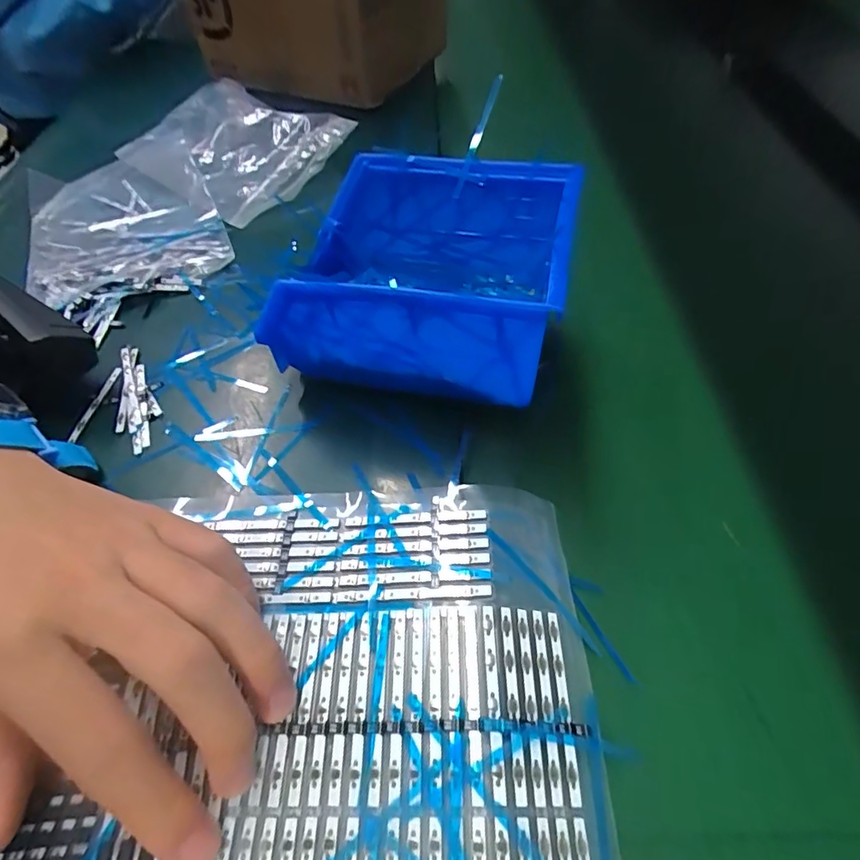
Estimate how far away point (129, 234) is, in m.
0.370
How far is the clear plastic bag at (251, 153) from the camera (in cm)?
42.5
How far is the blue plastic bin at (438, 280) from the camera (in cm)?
26.4
